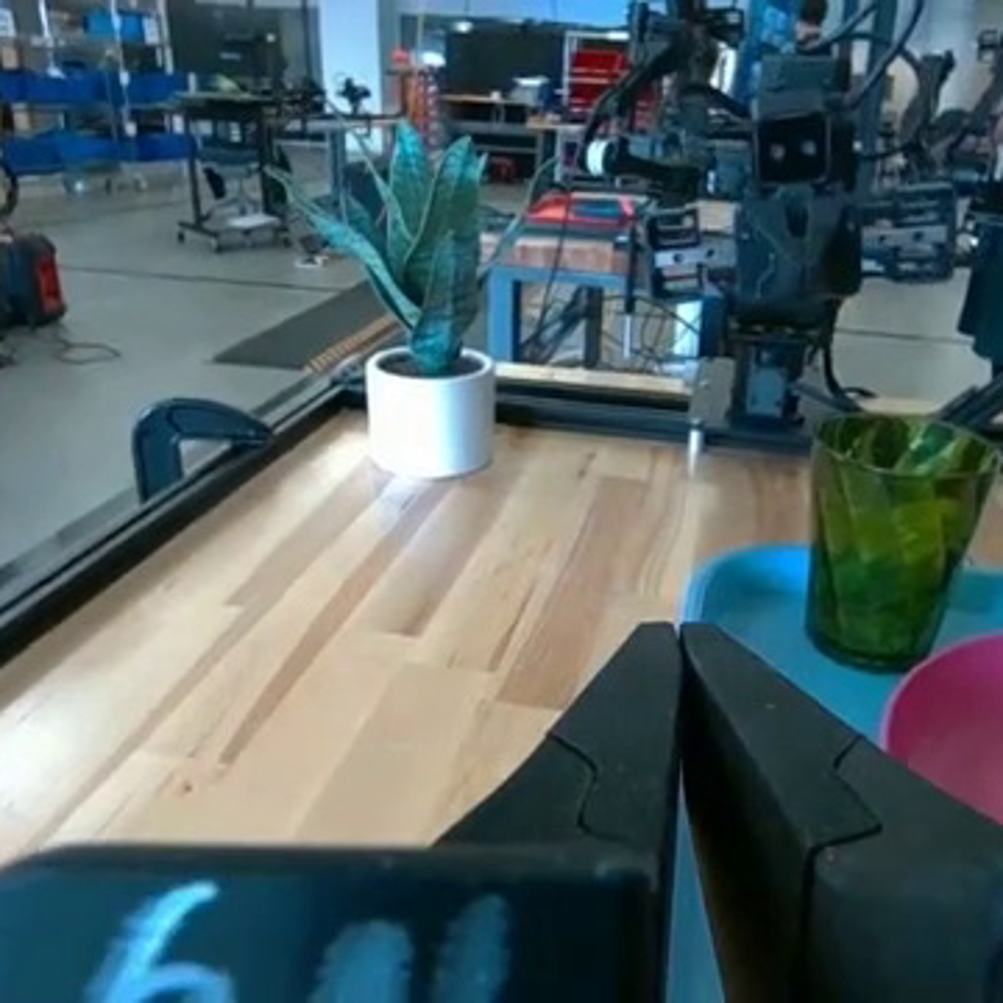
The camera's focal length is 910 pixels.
Prompt: To drag the dark green cup toward the centre of the photo, which way should it be pulled, right or left?
Response: left

Prompt: Which of the image's two halves, left or right, should you print if you want the dark green cup in the print?
Response: right

Prompt: When a scanner sweeps this picture from top to bottom, does it reach the dark green cup later than the green plant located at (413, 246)?
Response: yes

